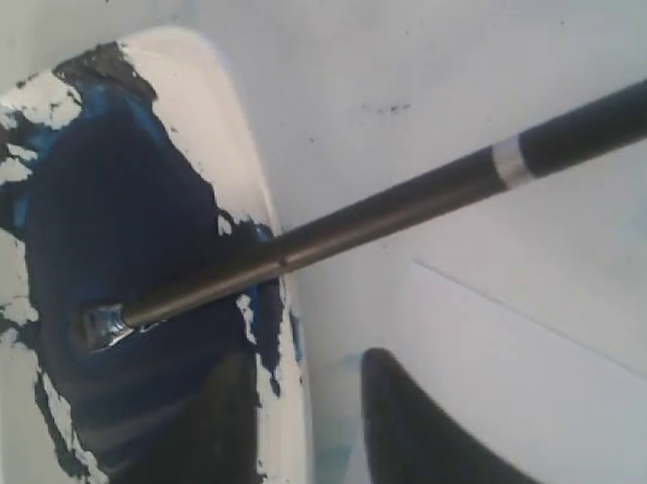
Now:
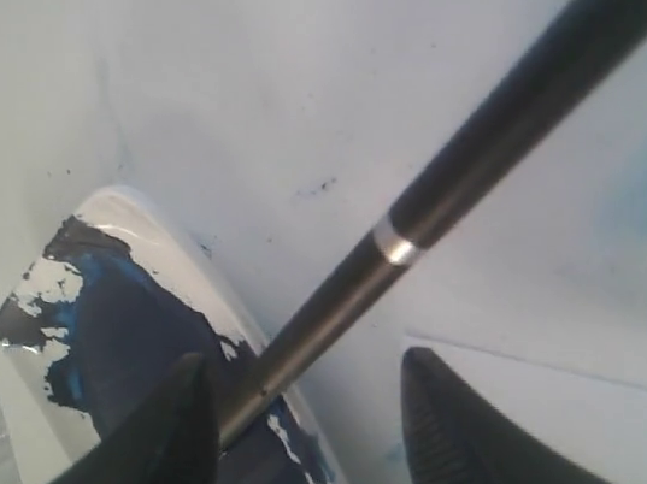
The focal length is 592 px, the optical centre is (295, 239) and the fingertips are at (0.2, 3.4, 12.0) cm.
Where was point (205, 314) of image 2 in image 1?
[213, 186]
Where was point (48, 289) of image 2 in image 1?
[36, 107]
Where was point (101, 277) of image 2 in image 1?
[104, 115]
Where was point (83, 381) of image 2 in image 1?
[31, 210]
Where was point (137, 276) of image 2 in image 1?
[150, 127]
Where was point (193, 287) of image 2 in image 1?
[213, 156]
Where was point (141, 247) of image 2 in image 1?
[172, 100]
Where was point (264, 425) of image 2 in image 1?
[231, 303]
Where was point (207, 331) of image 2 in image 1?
[208, 203]
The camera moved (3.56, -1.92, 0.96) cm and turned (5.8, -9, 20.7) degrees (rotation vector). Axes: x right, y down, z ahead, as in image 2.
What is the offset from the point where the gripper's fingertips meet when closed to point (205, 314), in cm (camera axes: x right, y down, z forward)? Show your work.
Same point in image 1: (213, 186)
Lens distortion: small
Corrected for the turn = (213, 186) rotated by (-5.8, 9, -20.7) degrees = (302, 261)
Parallax in x = 302 - 205 = 97 px
Pixels from centre = 302 - 295 = 7 px
Depth = (focal length × move right - pixels from centre × move ahead) / parallax = (592 × 3.56 - 7 × 0.96) / 97 = (2107.52 - 6.72) / 97 = 2100.8 / 97 = 21.7 cm
Right of the camera = (x - centre x) × depth / focal length = (205 - 295) × 21.7 / 592 = -3.3 cm
Down from the camera = (y - centre y) × depth / focal length = (314 - 239) × 21.7 / 592 = 2.7 cm
From the fingertips = (right, down, depth) - fingertips = (-3.3, 2.7, 21.7) - (0.2, 3.4, 12.0) = (-3.5, -0.7, 9.7) cm
If I closed now, would that point be between the fingertips? no
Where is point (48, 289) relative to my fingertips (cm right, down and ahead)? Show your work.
Same point in image 1: (36, 107)
Lens distortion: small
Corrected for the turn = (36, 107) rotated by (-5.8, 9, -20.7) degrees = (124, 250)
Parallax in x = 124 - 48 = 76 px
Pixels from centre = 124 - 295 = -171 px
Depth = (focal length × move right - pixels from centre × move ahead) / parallax = (592 × 3.56 - (-171) × 0.96) / 76 = (2107.52 - (-164.16)) / 76 = 2271.68 / 76 = 29.9 cm
Right of the camera ≈ -12.3 cm
Down from the camera ≈ 2.5 cm
From the fingertips = (right, down, depth) - fingertips = (-12.3, 2.5, 29.9) - (0.2, 3.4, 12.0) = (-12.5, -0.9, 17.9) cm
If I closed now, would that point be between the fingertips? no
